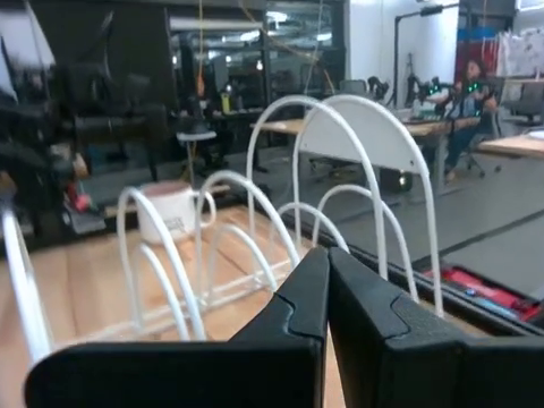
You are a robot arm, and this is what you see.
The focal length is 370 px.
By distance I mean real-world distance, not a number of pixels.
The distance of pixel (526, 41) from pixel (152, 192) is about 189.1 inches.
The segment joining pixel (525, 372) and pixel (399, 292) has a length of 1.6 inches.
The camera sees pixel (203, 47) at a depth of 166.8 inches.
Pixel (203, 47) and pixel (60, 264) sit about 161.4 inches from each other.
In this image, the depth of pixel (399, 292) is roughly 2.9 inches.
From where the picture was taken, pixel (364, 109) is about 12.6 inches away.
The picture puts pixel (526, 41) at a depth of 153.3 inches.
